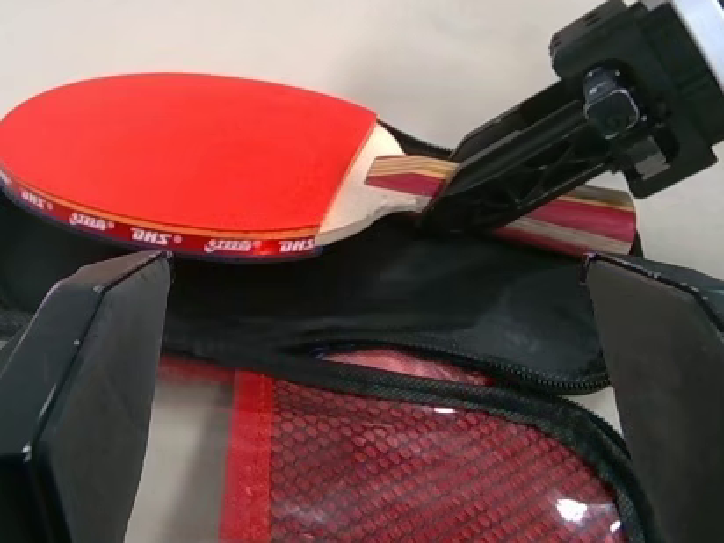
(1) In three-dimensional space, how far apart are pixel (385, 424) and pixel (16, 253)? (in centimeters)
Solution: Roughly 16.3 cm.
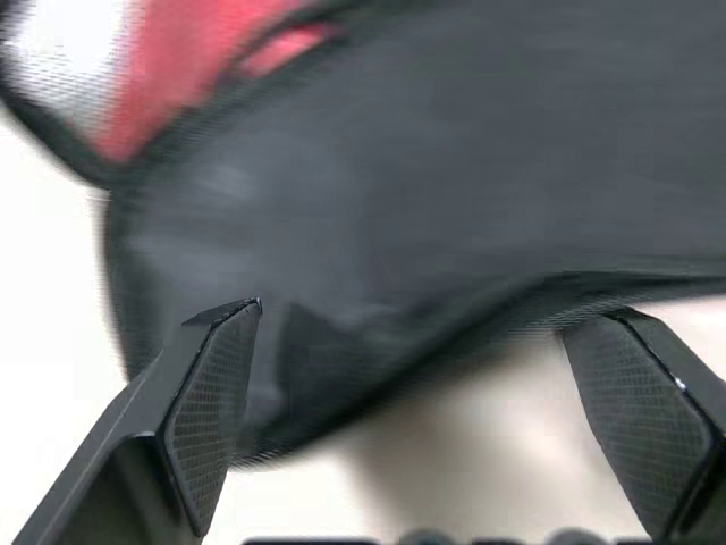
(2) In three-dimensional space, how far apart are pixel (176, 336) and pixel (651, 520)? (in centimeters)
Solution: Roughly 8.1 cm.
